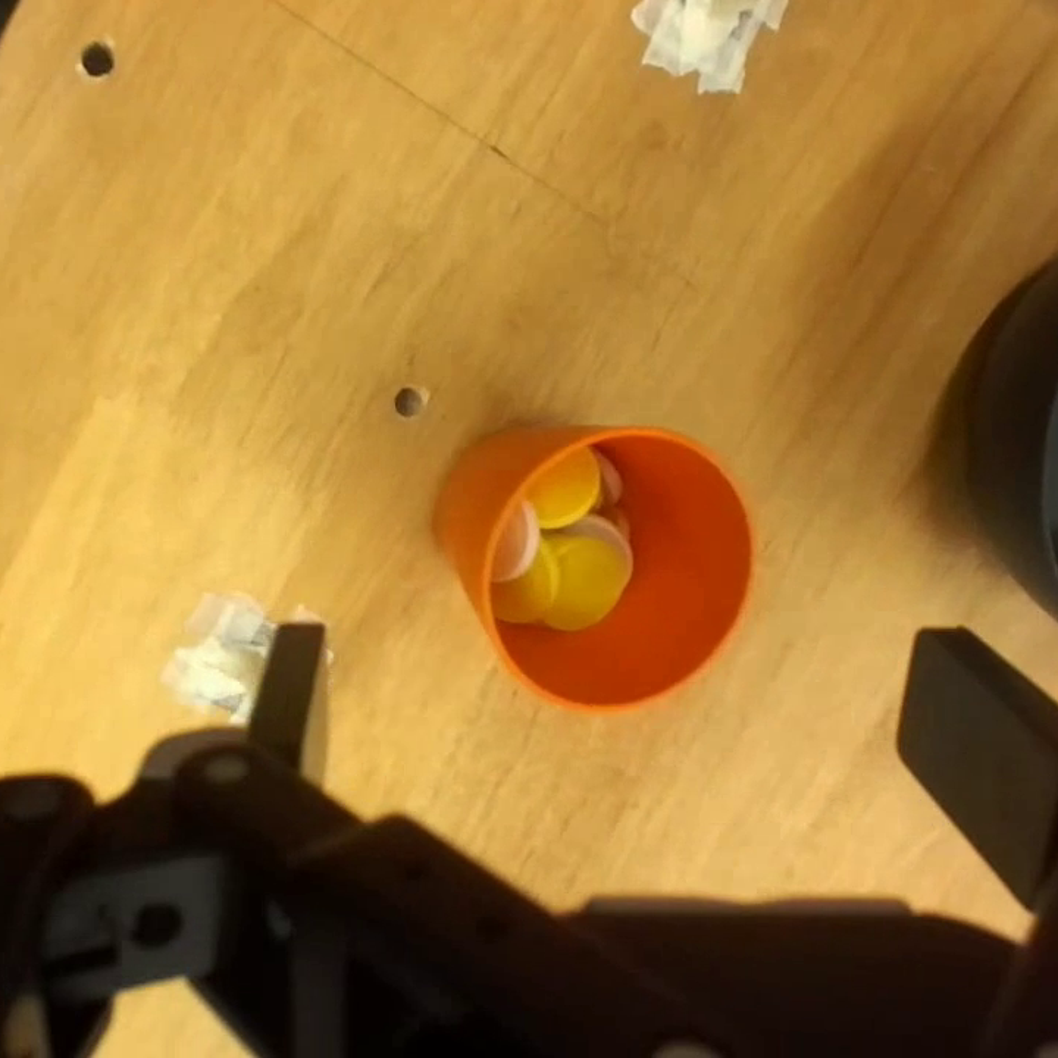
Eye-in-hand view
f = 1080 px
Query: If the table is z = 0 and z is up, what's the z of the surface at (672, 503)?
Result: 2.1 inches
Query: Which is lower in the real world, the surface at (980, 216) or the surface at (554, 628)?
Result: The surface at (980, 216)
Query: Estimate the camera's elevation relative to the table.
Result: 13.3 inches
